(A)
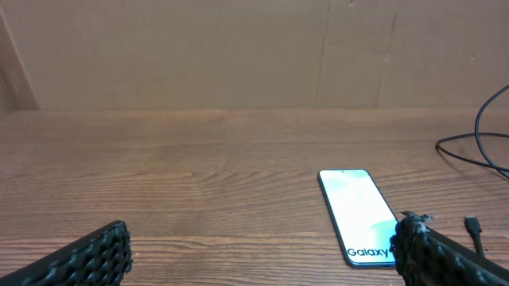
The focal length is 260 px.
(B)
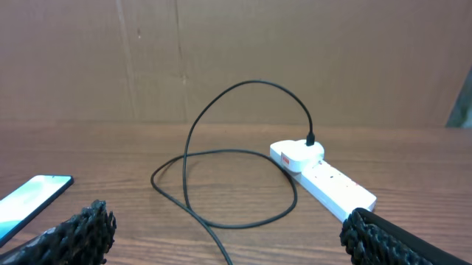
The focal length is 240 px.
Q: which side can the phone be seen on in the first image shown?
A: Right
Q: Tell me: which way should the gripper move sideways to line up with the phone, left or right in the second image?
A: Left
